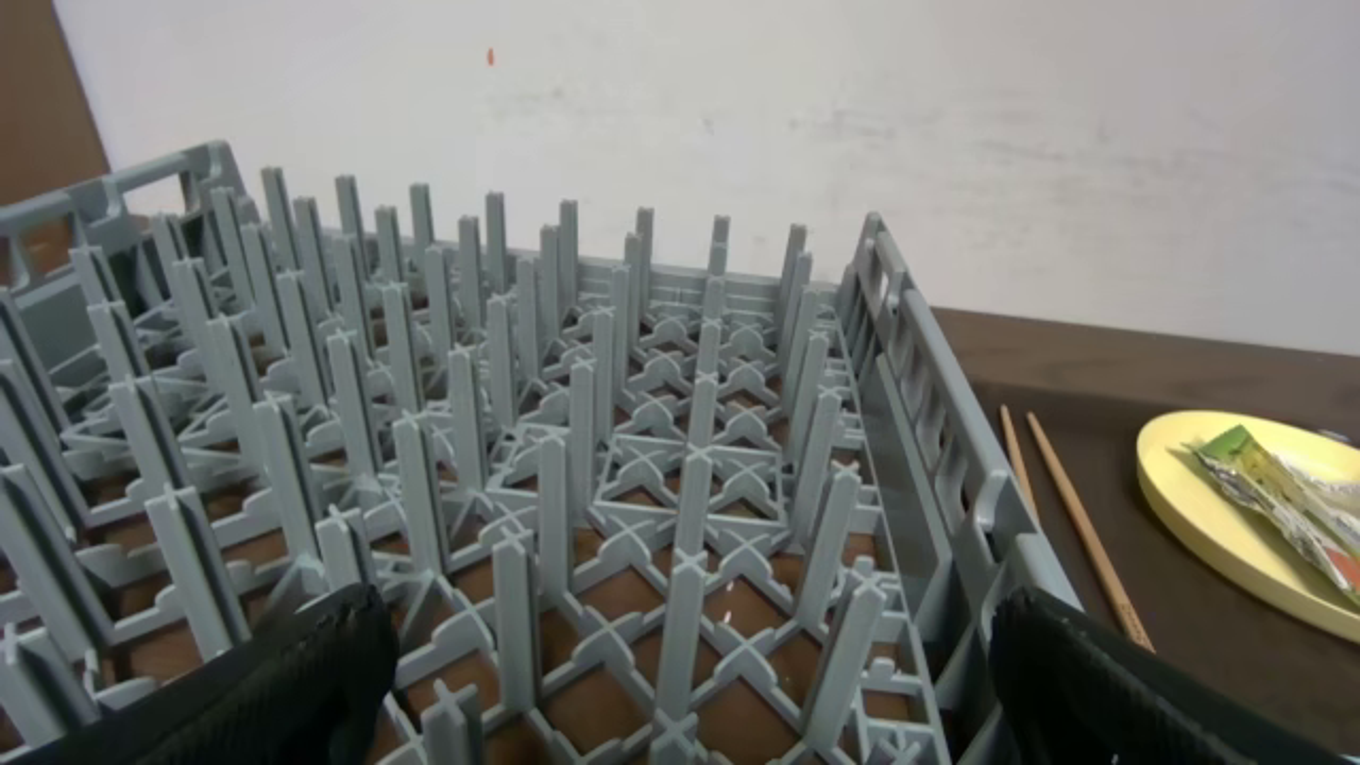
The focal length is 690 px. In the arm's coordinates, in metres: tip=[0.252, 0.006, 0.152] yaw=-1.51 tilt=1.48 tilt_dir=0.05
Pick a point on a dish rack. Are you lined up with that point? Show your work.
Dish rack: pixel (617, 489)
Spot straight below the gripper: below the picture
Offset right in the picture ≈ -0.018 m
Offset up in the picture ≈ 0.205 m
Picture right, in the arm's axes = (cos(yaw), sin(yaw)) = (cos(-1.51), sin(-1.51)) = (0.061, -0.998)
Picture up, in the arm's axes = (-sin(yaw), cos(yaw)) = (0.998, 0.061)
Move = offset right * picture right + offset up * picture up = -0.018 * (0.061, -0.998) + 0.205 * (0.998, 0.061) = (0.203, 0.030) m
Goal = tip + move = (0.252, 0.006) + (0.203, 0.030) = (0.455, 0.036) m
Distance to move = sqrt(0.203^2 + 0.030^2) = 0.205 m
Lined up (within 0.02 m)? 0.205 >= 0.02, so no
